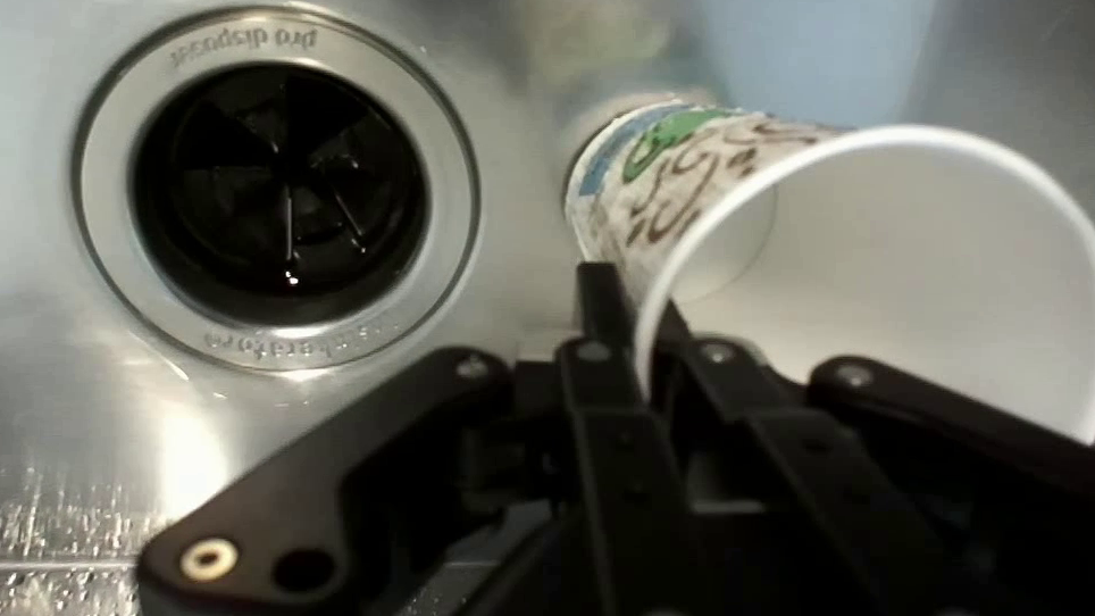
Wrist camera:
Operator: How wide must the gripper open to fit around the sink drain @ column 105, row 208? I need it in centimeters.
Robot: Approx. 11.9 centimeters.
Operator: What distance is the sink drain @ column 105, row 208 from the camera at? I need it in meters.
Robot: Approx. 0.242 meters.
